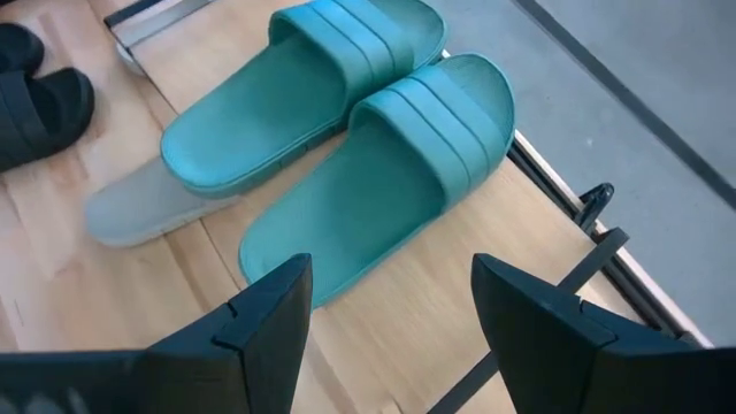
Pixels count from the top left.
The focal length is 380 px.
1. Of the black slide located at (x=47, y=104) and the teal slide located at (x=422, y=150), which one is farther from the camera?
black slide
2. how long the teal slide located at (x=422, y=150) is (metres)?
0.256
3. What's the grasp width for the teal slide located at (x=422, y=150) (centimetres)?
8.7
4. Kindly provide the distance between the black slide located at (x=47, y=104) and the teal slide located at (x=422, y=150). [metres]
0.486
